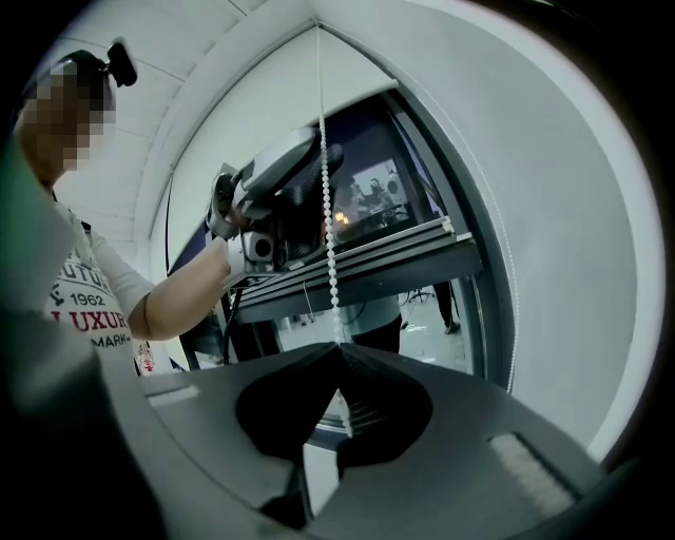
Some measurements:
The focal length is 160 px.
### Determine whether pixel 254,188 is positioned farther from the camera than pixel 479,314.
no

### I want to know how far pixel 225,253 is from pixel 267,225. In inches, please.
3.0 inches

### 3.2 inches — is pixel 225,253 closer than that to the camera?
no

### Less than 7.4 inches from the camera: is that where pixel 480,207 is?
no

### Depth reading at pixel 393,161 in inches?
13.6 inches

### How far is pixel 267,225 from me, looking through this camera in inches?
6.7 inches

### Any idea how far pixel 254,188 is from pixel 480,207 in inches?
14.2 inches

